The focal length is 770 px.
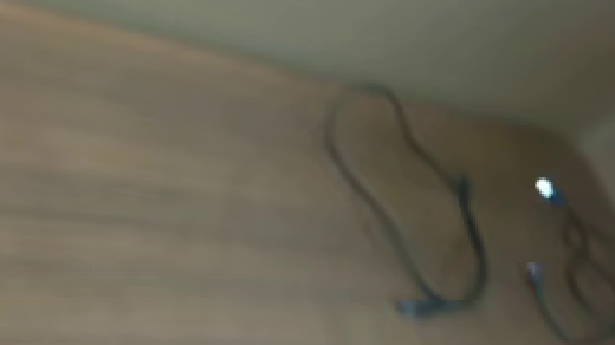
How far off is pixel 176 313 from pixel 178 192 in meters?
0.12

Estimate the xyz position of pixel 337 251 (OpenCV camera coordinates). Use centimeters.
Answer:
(2.5, 7.4, 72.8)

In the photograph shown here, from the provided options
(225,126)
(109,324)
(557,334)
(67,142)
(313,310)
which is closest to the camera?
(109,324)

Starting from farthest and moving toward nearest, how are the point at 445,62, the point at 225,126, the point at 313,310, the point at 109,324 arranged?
the point at 445,62
the point at 225,126
the point at 313,310
the point at 109,324

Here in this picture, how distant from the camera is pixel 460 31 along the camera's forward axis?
36.01 inches

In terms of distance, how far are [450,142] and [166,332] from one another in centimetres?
51.4

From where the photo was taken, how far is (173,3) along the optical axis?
29.27 inches

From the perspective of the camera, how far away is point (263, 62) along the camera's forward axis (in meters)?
0.83

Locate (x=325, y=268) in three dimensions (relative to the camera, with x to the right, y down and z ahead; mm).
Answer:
(14, 87, 706)

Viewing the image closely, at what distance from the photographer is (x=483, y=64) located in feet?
3.23

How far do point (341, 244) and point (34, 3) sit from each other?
360mm

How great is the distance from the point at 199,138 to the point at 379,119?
10.54 inches

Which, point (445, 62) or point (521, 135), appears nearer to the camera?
point (445, 62)

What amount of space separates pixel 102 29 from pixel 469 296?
0.45 m

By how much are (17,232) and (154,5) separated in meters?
0.30

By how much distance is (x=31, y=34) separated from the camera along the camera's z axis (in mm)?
651

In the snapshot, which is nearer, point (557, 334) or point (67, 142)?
point (67, 142)

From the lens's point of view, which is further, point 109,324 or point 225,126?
point 225,126

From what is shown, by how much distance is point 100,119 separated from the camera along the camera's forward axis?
0.64 metres

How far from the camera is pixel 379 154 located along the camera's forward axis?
0.86 m

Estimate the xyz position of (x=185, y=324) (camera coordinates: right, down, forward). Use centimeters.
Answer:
(-9.3, 11.6, 57.2)

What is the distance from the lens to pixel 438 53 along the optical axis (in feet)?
3.07

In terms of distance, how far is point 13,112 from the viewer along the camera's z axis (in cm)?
58.8
